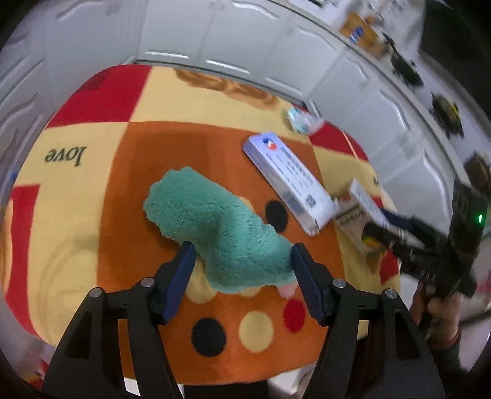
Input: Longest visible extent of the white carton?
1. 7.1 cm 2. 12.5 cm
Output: 2.
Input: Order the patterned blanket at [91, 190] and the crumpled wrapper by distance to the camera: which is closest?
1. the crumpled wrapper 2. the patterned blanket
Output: 2.
